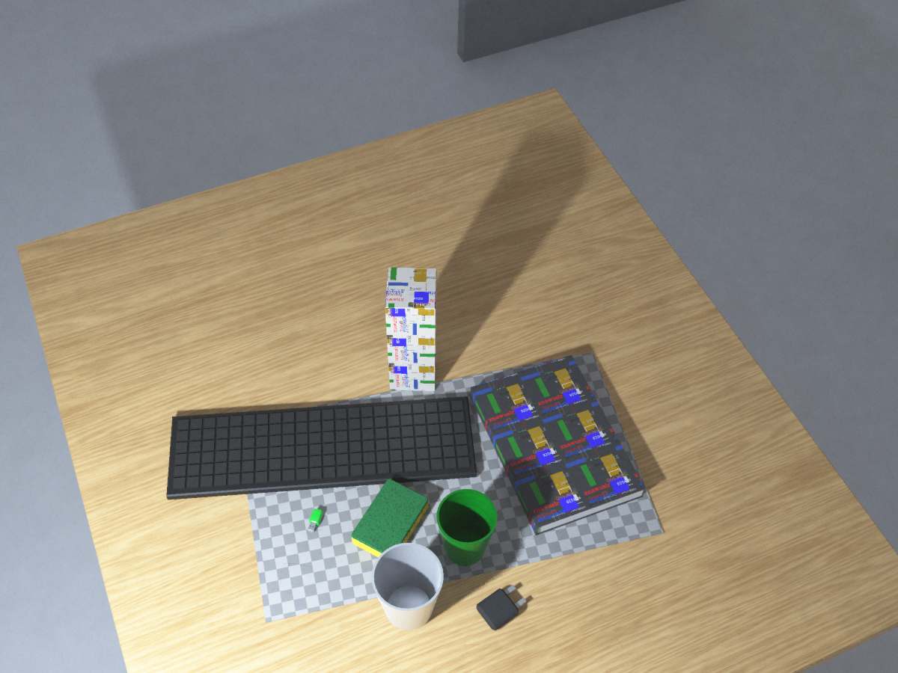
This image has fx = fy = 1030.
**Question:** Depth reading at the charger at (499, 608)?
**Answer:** 1.35 m.

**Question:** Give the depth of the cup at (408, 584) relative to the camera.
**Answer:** 1.37 m.

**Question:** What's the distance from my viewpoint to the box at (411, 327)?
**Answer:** 1.43 m.

